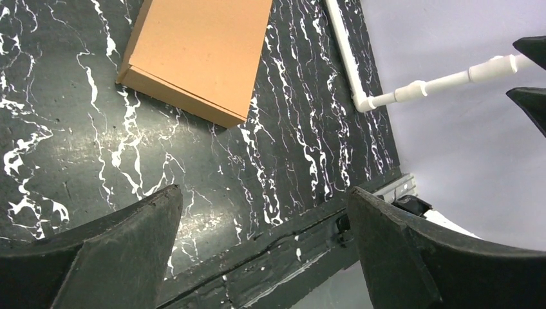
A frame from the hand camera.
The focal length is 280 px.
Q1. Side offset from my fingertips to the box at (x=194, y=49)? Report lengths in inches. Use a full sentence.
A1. To line the gripper up with the box, it needs to move 4.2 inches left.

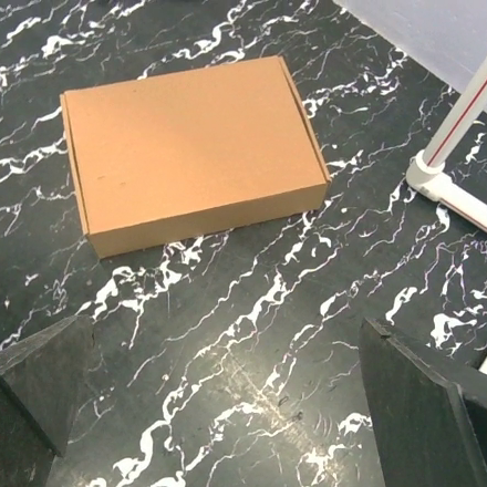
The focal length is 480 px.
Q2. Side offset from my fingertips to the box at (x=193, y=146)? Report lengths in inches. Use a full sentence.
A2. To line the gripper up with the box, it needs to move 1.8 inches left.

